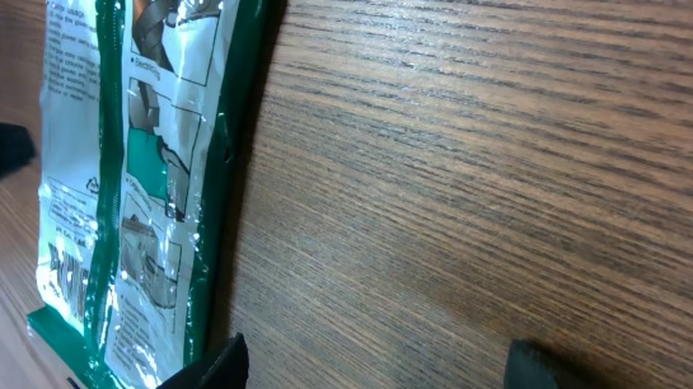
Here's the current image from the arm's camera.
- Determine the left-right offset of the pale green plastic packet at (154, 38) from the fingertips. No need to be exact.
- 3 inches left
- Does the black barcode at (71, 273) sit on the left-hand side of the gripper in this picture?
- yes
- Quick check: fingertips to the black barcode at (71, 273), along the approach axis, how far? No need to be exact.
- about 4 inches
- how much further forward from the fingertips to the pale green plastic packet at (154, 38)
No need to be exact.
- about 3 inches
